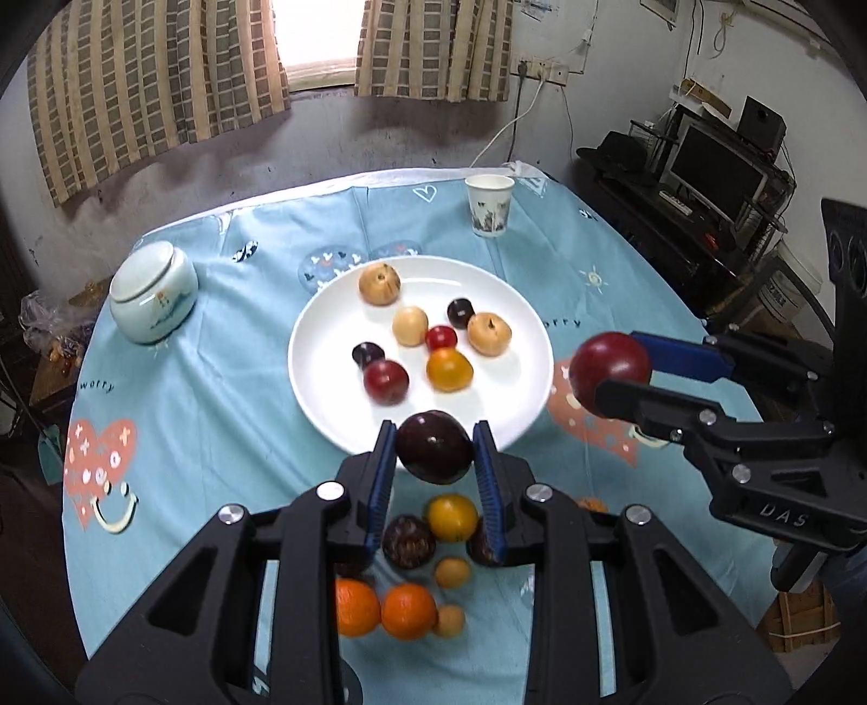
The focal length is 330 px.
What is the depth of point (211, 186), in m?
0.80
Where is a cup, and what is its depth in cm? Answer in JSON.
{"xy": [490, 205], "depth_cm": 43.6}
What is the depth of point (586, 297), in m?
0.40
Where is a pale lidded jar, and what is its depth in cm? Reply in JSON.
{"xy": [154, 293], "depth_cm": 28.1}
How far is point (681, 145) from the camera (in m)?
0.94
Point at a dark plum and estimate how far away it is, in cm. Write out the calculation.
Pixel: (433, 447)
Edge pixels: (407, 470), (461, 426)
Apparent size = √((461 − 407)² + (470 − 426)²) = 70 px
Physical size ≈ 2.5 cm
Distance from the camera = focal length × physical size ÷ apparent size = 330 × 2.5 ÷ 70 = 11.8 cm
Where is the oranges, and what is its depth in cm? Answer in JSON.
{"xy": [385, 609], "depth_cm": 16.9}
